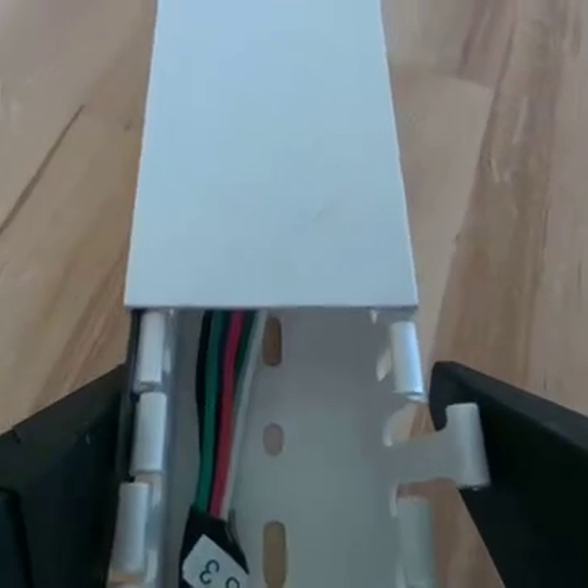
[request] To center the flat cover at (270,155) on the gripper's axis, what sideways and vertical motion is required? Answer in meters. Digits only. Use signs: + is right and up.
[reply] (-0.01, 0.05)
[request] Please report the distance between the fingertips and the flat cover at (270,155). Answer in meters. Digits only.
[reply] 0.05
